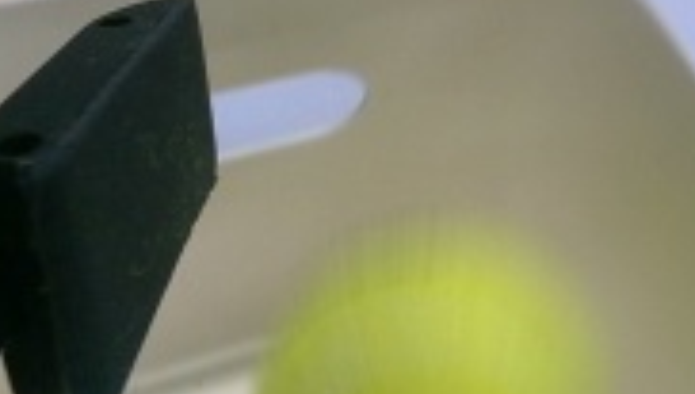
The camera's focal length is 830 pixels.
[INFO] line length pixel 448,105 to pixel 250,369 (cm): 11
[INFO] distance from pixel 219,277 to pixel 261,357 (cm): 3
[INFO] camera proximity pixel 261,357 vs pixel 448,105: pixel 448,105
